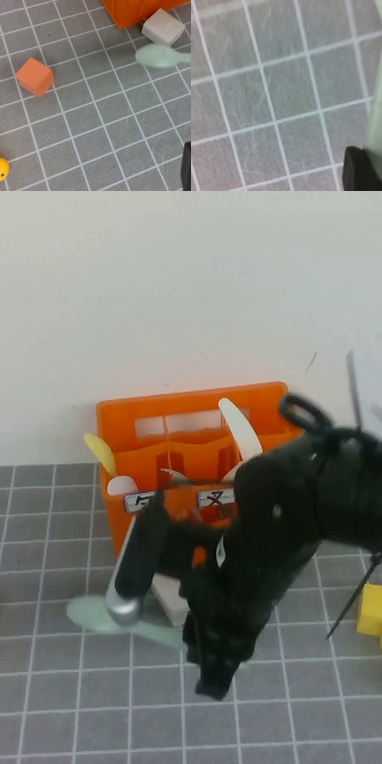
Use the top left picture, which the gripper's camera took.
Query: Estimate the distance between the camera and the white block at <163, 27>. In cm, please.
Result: 41.0 cm.
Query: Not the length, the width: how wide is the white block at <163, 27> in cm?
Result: 6.0 cm.
